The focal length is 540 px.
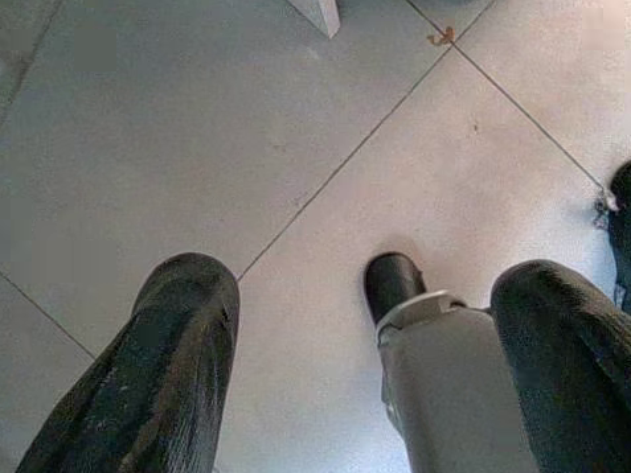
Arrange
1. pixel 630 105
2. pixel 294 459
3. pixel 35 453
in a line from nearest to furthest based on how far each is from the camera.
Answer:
pixel 35 453 < pixel 630 105 < pixel 294 459

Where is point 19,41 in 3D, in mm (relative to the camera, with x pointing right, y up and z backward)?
(-357, 234, -666)

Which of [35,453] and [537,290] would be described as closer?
[35,453]

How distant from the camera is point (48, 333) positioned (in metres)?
0.692

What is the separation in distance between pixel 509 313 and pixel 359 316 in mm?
539

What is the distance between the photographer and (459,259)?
24.14 inches

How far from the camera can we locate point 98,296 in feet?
2.215

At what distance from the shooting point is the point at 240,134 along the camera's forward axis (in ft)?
2.068

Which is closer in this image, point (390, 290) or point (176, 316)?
point (176, 316)

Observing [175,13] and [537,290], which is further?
[175,13]

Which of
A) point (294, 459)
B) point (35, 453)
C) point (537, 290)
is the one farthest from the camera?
point (294, 459)

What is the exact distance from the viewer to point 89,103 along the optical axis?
0.661m

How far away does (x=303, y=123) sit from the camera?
2.034ft

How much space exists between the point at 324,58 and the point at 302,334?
1.049ft

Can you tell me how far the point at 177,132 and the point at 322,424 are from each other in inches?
15.36

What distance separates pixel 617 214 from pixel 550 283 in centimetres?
57.0

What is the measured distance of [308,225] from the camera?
2.067 ft

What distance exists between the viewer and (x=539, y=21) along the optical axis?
583 millimetres

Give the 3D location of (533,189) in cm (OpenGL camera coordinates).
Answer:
(24.4, 5.2, -59.6)

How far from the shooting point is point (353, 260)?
627 mm

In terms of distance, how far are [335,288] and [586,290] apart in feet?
1.807

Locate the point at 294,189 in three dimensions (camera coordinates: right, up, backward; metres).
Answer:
(-0.024, 0.054, -0.628)

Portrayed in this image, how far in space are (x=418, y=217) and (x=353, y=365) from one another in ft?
0.627
